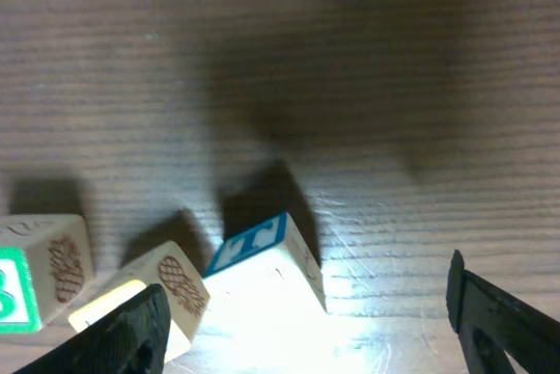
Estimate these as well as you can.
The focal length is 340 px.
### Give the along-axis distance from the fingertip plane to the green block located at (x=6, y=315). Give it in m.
Still 0.007 metres.

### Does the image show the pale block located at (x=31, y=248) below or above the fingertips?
The pale block located at (x=31, y=248) appears above the fingertips in the image.

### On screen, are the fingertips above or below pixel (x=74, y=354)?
The fingertips appear above pixel (x=74, y=354) in the photo.

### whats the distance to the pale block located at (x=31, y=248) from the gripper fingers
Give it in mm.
I estimate 86 millimetres.

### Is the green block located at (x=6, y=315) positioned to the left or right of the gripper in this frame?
left

